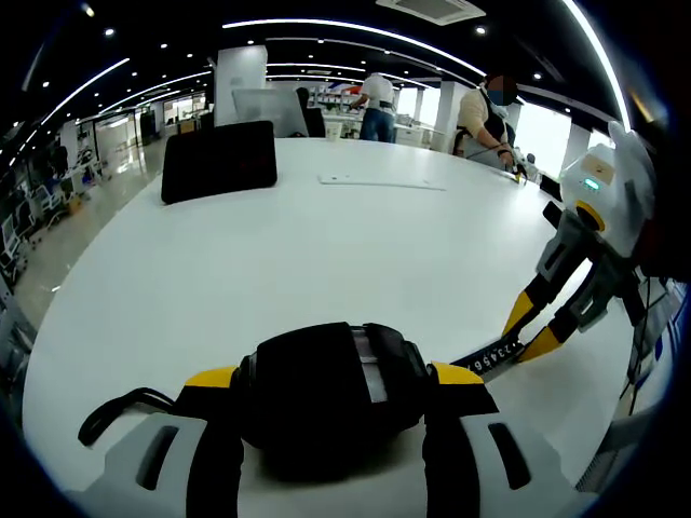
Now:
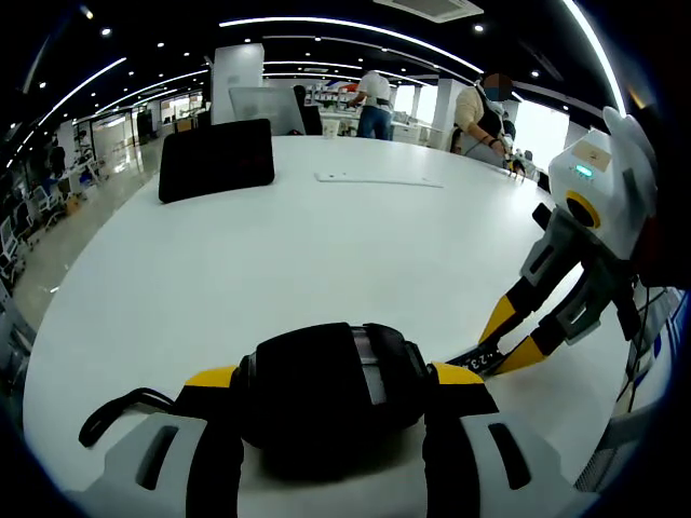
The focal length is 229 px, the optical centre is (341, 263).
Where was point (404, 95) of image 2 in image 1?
[407, 98]
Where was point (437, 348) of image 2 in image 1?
[443, 348]
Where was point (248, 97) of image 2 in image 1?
[251, 99]
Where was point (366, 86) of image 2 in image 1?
[369, 89]
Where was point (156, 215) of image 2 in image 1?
[157, 216]
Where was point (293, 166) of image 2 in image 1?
[295, 168]
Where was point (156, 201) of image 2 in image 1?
[158, 202]
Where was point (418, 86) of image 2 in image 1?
[420, 89]
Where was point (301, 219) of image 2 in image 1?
[304, 221]
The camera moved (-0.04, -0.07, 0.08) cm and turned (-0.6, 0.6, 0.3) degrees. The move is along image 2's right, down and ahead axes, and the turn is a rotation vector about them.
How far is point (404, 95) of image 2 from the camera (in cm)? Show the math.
Same point in image 1: (407, 98)
Lens distortion: too large to triangulate
Estimated depth ≈ 518.1 cm
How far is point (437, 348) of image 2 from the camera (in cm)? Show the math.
Same point in image 1: (443, 348)
Lens distortion: too large to triangulate
Estimated depth ≈ 17.0 cm
